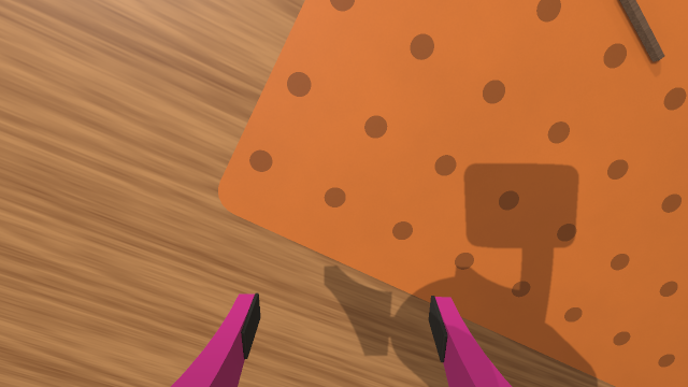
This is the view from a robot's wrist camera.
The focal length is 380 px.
**Would the tool's pointing direction hit within 0.05 meters of point (255,367)?**
no

**How far is the driver bit laterally from where the fingertips are, in meters?**
0.13 right

**Does point (307,385) appear on the right-hand side relative to the gripper?**
no

**Tell me how to nudge the arm so it's aiming right at point (482,146). I need it in meters.**
0.06 right; 0.04 up

